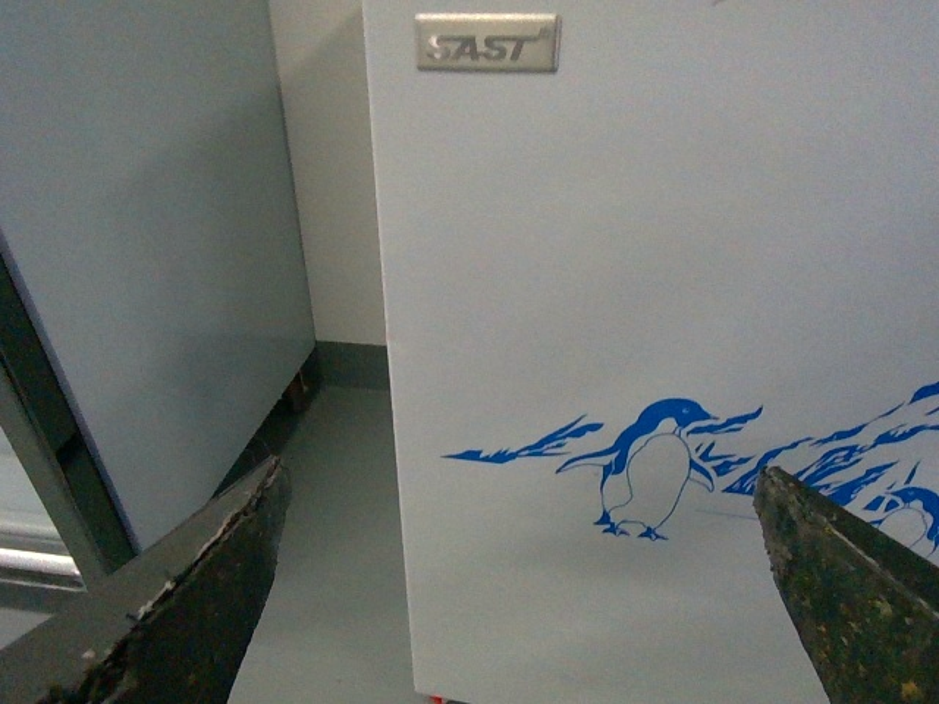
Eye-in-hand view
How far should you strafe to line up with the penguin decal at pixel (653, 470)? Measure in mm. 118 mm to the right.
in the cam frame, jaws up or down toward the SAST badge at pixel (486, 43) Up.
Find the depth of the SAST badge at pixel (486, 43). Measure in mm. Around 281 mm.
